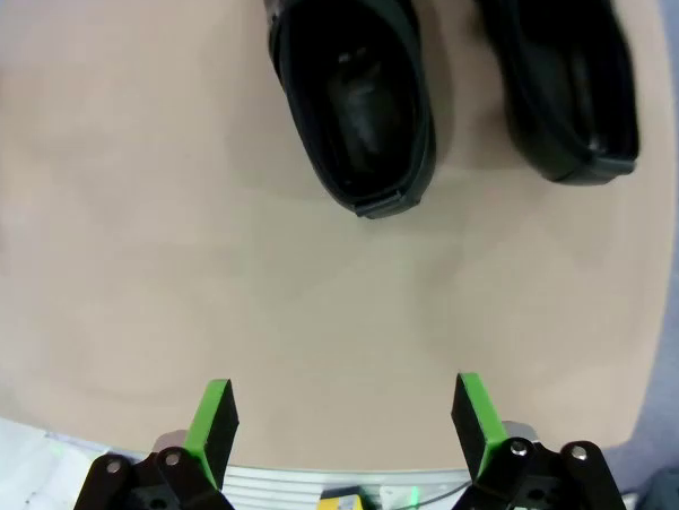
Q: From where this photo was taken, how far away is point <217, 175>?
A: 30.3 centimeters
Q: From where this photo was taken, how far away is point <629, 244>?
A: 26.1 centimeters
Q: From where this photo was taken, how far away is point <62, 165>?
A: 32.6 centimeters
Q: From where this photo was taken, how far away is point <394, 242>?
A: 29.7 centimeters
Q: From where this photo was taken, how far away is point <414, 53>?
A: 16.9 centimeters
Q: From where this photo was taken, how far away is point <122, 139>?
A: 30.6 centimeters
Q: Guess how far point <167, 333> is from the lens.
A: 36.9 centimeters
